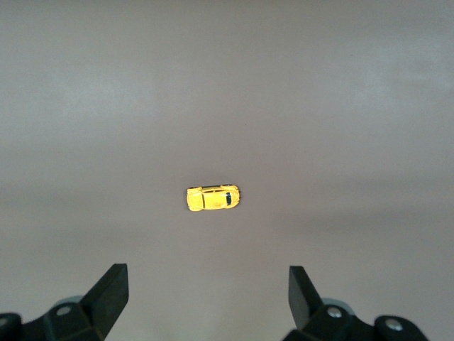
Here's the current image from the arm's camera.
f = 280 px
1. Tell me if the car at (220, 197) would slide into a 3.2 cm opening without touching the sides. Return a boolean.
False
